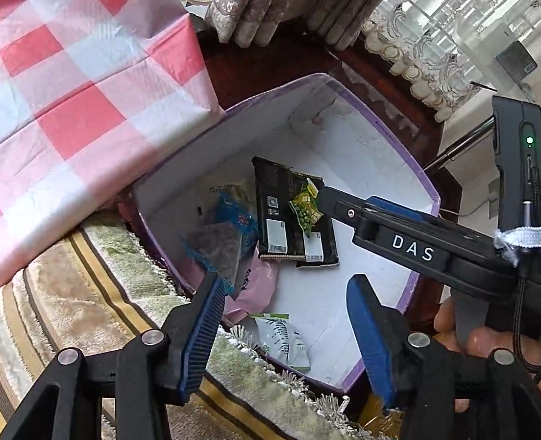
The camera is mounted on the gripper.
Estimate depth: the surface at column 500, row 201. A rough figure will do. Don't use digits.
eleven centimetres
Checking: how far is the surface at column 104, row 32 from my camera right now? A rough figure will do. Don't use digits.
twenty-one centimetres
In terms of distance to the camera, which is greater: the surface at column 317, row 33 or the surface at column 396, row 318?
the surface at column 317, row 33
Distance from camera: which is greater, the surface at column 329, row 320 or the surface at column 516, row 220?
the surface at column 329, row 320
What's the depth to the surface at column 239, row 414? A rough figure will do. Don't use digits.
eleven centimetres
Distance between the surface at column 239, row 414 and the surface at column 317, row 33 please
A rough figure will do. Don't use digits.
one hundred seventy-two centimetres
